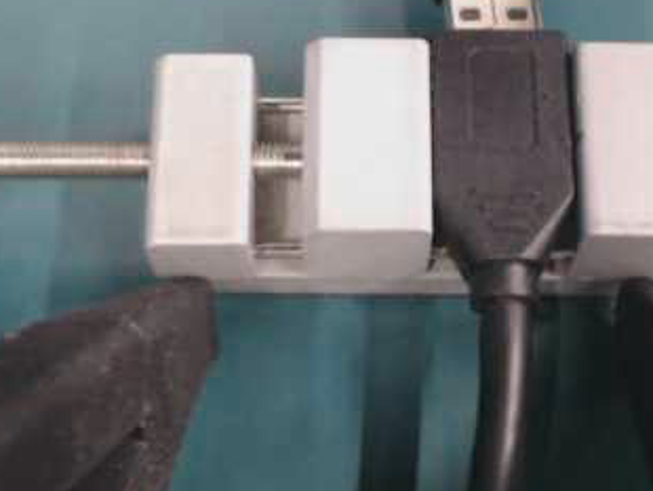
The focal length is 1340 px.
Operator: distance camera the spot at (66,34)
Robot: Depth: 7.4 in.
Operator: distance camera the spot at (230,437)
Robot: Depth: 6.5 in.
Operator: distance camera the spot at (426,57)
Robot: Depth: 6.2 in.
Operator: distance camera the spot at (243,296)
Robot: Depth: 6.8 in.
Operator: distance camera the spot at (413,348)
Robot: Depth: 6.7 in.
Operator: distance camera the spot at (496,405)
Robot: Depth: 5.7 in.
